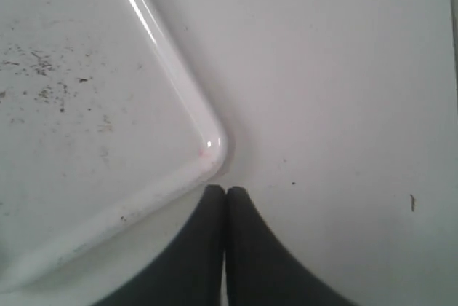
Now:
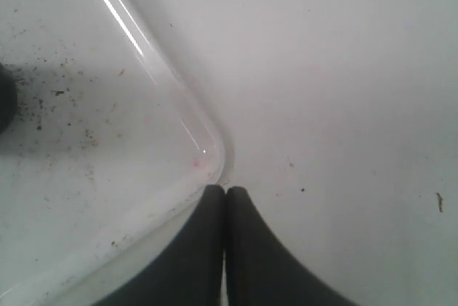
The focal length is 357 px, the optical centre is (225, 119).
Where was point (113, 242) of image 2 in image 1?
[122, 217]
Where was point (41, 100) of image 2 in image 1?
[65, 86]
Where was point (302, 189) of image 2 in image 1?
[293, 183]
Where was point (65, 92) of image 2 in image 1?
[88, 80]
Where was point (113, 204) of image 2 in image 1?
[124, 183]
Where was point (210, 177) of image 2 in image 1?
[213, 165]
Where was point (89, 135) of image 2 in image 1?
[107, 120]
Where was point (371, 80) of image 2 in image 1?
[363, 92]
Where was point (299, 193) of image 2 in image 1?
[290, 186]
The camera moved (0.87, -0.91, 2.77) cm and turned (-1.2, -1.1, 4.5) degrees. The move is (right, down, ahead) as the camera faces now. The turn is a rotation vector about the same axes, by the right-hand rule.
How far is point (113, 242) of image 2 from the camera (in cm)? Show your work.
Match in image 1: (122, 217)
Lens distortion: small
Without the rotation = (122, 217) rotated by (1.2, 1.1, -4.5) degrees = (138, 216)
Parallax in y = 216 − 242 = -26 px
Pixels from centre = 216 − 119 = 97 px
Depth = (focal length × move down − pixels from centre × move ahead) / parallax = (357 × (-0.91) − 97 × 2.77) / (-26) = (-324.87 − 268.69) / (-26) = -593.56 / (-26) = 22.8 cm
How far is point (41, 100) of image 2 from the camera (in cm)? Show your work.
Match in image 1: (65, 86)
Lens distortion: small
Without the rotation = (65, 86) rotated by (1.2, 1.1, -4.5) degrees = (71, 91)
Parallax in x = 71 − 41 = 30 px
Pixels from centre = 71 − 225 = -154 px
Depth = (focal length × move right − pixels from centre × move ahead) / parallax = (357 × 0.87 − (-154) × 2.77) / 30 = (310.59 − (-426.58)) / 30 = 737.17 / 30 = 24.6 cm
